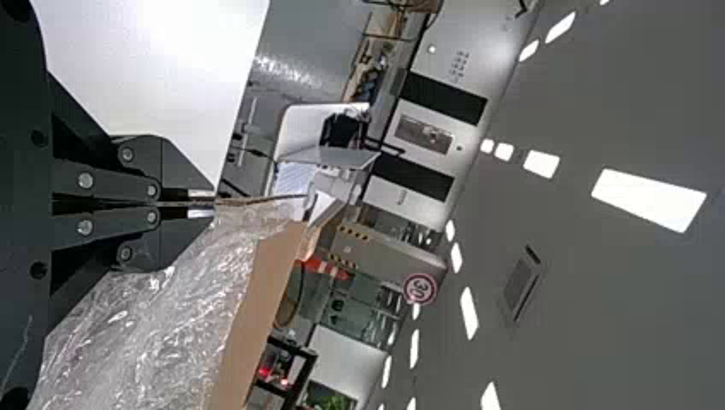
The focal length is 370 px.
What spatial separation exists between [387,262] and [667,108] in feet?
20.328

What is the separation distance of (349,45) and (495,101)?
7127 millimetres

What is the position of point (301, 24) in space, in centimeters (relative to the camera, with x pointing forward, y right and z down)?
(277.4, -46.1, -135.1)

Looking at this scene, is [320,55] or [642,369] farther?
[320,55]

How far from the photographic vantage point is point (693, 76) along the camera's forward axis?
2702 millimetres

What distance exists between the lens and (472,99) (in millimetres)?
10200

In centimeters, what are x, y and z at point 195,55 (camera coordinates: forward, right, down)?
(38.7, -17.6, -15.6)

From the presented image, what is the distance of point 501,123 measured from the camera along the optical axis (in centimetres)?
887.5

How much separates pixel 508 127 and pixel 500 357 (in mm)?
5389

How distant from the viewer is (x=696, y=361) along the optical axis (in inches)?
71.88

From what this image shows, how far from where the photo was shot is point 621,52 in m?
4.003

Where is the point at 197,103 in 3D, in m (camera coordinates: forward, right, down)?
(0.416, -0.187, -0.114)

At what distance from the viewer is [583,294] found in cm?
295.6

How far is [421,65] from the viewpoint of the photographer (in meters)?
10.236

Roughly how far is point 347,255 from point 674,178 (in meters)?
6.700

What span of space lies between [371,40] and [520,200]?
3054 mm

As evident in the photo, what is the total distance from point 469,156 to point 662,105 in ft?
25.042

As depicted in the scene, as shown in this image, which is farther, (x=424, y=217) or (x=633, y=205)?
(x=424, y=217)

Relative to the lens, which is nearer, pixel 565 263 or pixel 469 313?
pixel 565 263

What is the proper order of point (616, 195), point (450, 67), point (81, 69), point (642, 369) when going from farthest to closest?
point (450, 67) > point (616, 195) > point (642, 369) > point (81, 69)

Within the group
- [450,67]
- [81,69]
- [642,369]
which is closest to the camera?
[81,69]

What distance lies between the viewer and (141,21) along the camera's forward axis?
12.48 inches

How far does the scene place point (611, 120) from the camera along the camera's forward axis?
142.99 inches
